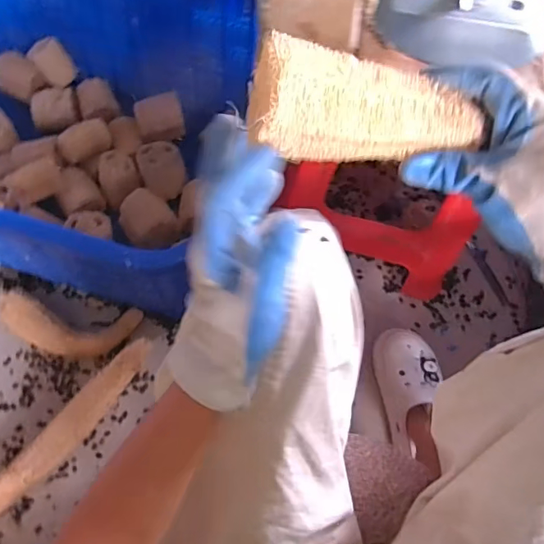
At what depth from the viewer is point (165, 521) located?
14.34 inches

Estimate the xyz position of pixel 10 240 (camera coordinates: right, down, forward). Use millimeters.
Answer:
(-434, -52, 763)

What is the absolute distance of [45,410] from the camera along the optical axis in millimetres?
845

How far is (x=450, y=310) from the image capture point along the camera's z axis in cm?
96.4

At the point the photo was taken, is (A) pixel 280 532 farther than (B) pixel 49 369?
No

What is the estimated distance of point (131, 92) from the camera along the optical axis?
1101 millimetres

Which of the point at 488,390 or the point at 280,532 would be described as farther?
the point at 488,390

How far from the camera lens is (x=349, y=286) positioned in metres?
0.451

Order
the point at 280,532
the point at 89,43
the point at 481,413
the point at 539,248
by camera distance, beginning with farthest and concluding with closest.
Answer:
the point at 89,43
the point at 481,413
the point at 280,532
the point at 539,248

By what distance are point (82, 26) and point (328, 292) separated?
3.111 ft

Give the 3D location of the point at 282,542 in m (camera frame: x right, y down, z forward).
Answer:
(0.007, 0.217, 0.393)

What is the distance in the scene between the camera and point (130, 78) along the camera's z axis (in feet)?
3.541

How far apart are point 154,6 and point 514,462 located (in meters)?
0.979

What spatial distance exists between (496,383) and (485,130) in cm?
28.3

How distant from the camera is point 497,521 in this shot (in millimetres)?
431

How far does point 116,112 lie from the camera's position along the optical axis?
103.3 centimetres

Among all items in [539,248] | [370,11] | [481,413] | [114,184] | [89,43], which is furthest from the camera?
[89,43]

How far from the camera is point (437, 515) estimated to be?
1.612 feet

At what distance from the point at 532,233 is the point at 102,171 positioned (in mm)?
812

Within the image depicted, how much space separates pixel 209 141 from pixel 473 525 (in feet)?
1.332

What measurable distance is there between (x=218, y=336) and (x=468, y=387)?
12.79 inches

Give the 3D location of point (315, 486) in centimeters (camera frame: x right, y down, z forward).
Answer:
(3.5, 18.2, 41.8)

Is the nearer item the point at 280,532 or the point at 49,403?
the point at 280,532
